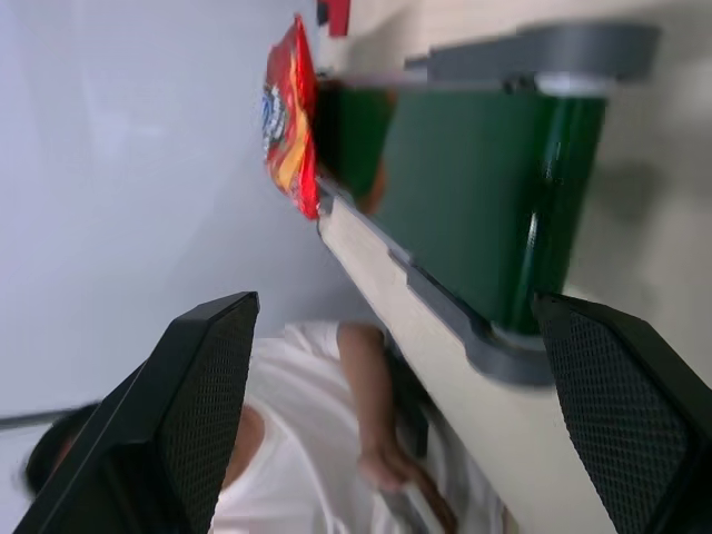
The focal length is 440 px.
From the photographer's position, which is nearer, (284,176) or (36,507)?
(36,507)

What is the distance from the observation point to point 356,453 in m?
0.645

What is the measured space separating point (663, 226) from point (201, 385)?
6.39 inches

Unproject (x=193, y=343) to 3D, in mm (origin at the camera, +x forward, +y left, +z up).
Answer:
(71, 26, -12)

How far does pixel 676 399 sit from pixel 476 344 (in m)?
0.084

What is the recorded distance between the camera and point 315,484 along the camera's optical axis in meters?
0.586

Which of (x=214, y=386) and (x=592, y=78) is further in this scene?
(x=592, y=78)

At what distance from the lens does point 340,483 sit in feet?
1.977

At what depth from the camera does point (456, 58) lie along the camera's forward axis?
0.511 ft

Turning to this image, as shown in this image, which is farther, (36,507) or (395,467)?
(395,467)

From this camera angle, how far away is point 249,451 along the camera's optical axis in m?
0.608

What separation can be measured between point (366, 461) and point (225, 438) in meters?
0.519

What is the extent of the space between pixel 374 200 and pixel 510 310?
0.470 feet

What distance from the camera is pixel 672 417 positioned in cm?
6.0

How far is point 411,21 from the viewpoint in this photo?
0.354 meters

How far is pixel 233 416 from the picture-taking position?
8.5 centimetres

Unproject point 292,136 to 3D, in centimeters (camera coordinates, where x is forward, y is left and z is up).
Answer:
(35.5, 5.2, 10.9)

